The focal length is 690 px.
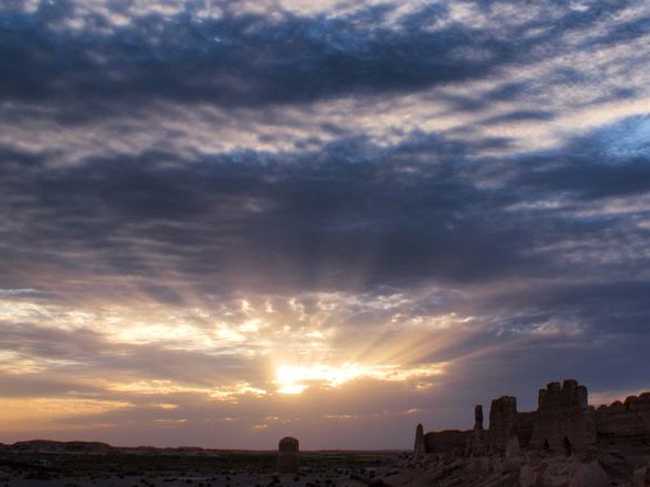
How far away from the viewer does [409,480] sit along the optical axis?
51548 millimetres

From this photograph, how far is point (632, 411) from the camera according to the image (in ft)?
102

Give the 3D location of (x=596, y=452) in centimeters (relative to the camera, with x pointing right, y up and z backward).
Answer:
(1210, -932, -2968)

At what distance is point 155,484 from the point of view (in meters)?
60.7

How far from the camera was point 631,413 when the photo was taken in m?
31.3

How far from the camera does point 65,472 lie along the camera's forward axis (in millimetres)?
75042

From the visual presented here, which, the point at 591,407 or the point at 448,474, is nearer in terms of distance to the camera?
the point at 591,407

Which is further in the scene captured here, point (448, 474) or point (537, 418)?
point (448, 474)

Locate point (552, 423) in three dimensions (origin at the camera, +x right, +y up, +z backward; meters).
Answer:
(11.60, -9.20, -34.15)

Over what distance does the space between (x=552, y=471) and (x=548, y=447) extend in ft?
13.9

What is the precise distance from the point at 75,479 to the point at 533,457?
152 ft

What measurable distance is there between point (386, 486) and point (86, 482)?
2729cm

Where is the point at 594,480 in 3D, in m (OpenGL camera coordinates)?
(10.82, -9.55, -26.79)

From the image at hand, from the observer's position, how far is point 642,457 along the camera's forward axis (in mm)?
28917

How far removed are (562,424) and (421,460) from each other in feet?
95.8

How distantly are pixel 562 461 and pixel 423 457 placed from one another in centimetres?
3109

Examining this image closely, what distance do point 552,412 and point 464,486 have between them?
1012 centimetres

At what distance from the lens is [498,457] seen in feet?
134

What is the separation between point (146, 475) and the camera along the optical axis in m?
74.3

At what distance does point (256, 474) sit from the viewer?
8010 centimetres
